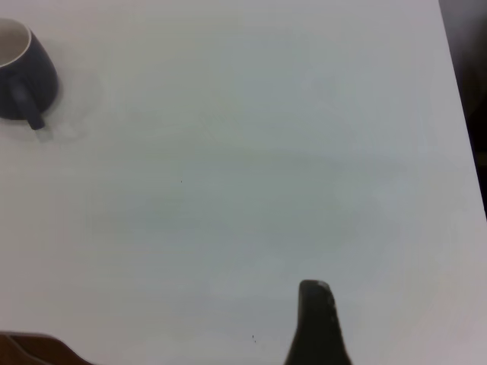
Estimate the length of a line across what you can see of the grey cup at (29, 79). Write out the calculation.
Physical size ~ 10.6 cm
Endpoints: (29, 28), (29, 124)
Size in pixels = 124 - 28 = 96 px
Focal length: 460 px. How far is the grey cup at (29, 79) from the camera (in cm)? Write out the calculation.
Distance from the camera = focal length * physical size / size in pixels = 460 * 10.6 / 96 = 50.8 cm
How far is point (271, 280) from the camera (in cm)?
48.1
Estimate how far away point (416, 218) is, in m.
0.518
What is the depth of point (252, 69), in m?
0.618
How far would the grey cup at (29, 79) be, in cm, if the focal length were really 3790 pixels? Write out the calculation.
Distance from the camera = focal length * physical size / size in pixels = 3790 * 10.6 / 96 = 418.5 cm
